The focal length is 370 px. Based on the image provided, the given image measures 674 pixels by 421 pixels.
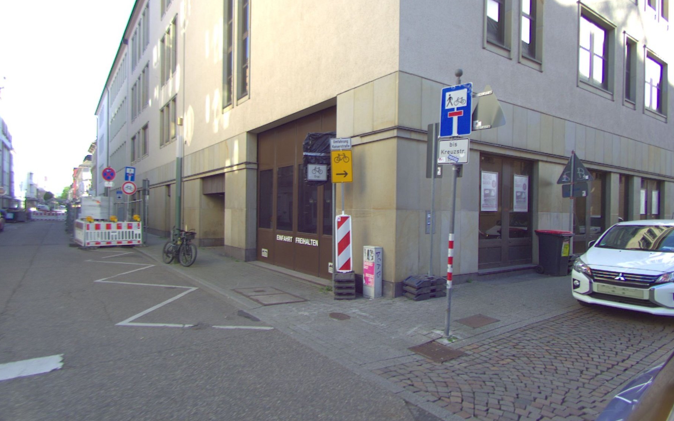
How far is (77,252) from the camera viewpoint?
45.7 ft

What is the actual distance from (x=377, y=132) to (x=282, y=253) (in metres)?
5.29

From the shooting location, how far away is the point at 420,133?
701 cm

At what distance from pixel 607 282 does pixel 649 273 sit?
53cm

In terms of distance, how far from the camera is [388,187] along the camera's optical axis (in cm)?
693

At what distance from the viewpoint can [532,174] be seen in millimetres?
9651

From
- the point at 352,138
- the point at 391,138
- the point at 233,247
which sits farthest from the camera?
the point at 233,247

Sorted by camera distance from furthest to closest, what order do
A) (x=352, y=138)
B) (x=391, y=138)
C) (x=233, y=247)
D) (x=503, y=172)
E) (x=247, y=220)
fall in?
(x=233, y=247) > (x=247, y=220) > (x=503, y=172) > (x=352, y=138) > (x=391, y=138)

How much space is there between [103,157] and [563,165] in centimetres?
5437

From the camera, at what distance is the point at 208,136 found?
49.2ft

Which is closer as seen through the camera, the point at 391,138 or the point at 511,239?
the point at 391,138

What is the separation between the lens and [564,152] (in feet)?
32.9

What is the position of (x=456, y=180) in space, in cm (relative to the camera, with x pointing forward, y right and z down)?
(768, 245, -60)

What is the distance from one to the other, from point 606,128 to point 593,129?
0.72m

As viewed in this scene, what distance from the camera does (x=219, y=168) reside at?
14.0m

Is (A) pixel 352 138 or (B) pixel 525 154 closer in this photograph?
(A) pixel 352 138

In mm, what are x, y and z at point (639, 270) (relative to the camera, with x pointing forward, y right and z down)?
(5608, 4478, 854)

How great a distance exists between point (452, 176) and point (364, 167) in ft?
5.94

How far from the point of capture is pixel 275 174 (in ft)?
37.2

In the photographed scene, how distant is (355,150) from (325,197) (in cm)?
195

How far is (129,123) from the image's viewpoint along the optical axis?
3139 cm

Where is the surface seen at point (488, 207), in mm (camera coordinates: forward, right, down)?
(8482, 3427, -65)

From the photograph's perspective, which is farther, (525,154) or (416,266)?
(525,154)
